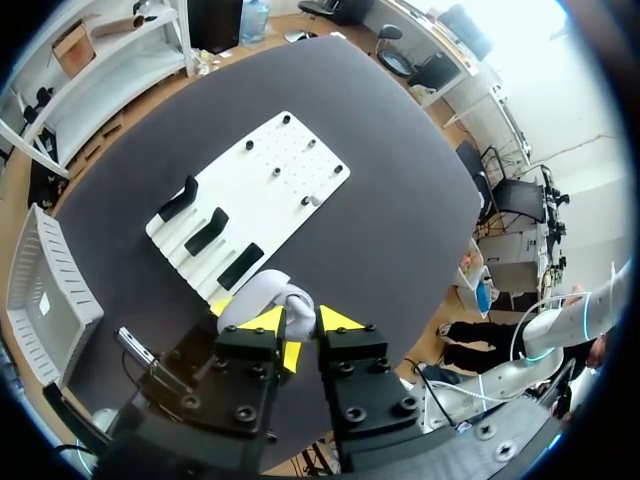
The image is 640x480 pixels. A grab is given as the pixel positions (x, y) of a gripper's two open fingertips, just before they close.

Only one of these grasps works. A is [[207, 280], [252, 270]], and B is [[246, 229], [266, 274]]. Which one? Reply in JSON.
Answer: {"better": "B", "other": "finger_hits_object"}

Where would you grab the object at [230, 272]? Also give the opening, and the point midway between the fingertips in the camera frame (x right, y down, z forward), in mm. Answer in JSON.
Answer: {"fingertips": [[228, 255], [251, 277]], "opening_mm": 42, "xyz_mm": [-87, 44, 265]}

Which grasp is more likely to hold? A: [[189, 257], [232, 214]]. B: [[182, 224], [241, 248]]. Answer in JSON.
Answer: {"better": "A", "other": "slips"}

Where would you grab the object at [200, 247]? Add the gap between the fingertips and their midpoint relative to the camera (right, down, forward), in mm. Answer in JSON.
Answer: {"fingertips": [[198, 223], [219, 246]], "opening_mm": 43, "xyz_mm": [-129, 2, 258]}

